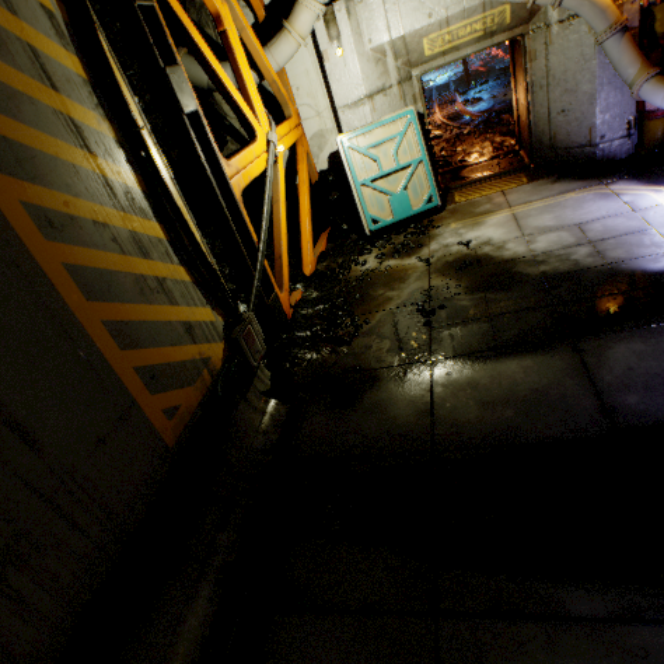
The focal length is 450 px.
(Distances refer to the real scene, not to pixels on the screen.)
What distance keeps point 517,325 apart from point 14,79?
5297mm

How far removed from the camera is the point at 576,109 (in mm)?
8952

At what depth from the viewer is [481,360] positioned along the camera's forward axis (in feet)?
16.9

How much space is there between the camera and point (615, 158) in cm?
907

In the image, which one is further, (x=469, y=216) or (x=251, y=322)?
(x=469, y=216)

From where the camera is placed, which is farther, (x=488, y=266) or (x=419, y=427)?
(x=488, y=266)

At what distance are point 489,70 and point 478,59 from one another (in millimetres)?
5237

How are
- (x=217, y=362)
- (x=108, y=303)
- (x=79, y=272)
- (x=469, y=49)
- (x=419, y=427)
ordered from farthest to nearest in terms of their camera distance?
1. (x=469, y=49)
2. (x=217, y=362)
3. (x=419, y=427)
4. (x=108, y=303)
5. (x=79, y=272)

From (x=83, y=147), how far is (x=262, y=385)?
3.19m

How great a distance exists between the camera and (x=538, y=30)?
8734 millimetres

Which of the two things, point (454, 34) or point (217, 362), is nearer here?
point (217, 362)

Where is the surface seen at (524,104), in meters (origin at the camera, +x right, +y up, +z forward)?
(3.86, 4.53, 9.69)

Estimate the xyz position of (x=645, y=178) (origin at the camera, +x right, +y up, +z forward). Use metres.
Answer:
(5.16, 2.49, 7.94)

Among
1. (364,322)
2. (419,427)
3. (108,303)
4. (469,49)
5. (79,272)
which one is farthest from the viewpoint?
(469,49)

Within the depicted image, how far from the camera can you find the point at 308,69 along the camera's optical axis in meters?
9.44

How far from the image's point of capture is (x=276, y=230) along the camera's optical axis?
25.2 ft

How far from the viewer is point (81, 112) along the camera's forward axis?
376 cm

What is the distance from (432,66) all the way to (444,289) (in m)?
5.15

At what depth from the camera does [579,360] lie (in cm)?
468

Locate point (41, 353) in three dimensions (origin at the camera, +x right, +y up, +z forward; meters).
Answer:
(-1.95, -0.15, 2.91)

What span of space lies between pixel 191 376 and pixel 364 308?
3442mm

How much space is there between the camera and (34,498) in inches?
104

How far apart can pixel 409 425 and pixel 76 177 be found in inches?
146
